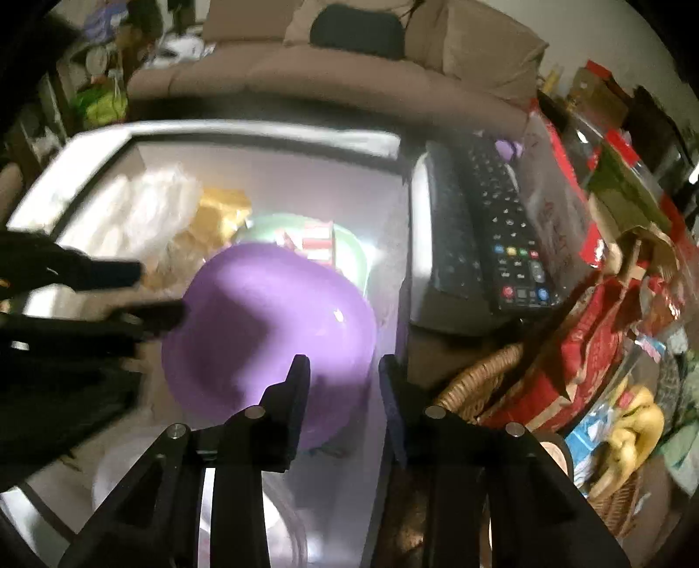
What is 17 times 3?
It's 51.
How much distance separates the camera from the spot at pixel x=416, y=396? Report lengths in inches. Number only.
3.4
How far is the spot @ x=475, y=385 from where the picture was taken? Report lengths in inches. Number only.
6.4
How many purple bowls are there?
There is one purple bowl.
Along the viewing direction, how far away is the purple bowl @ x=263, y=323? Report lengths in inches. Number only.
7.1
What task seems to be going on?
The gripper seems to be picking up or placing a purple bowl in a bin.
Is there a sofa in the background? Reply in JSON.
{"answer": "yes"}
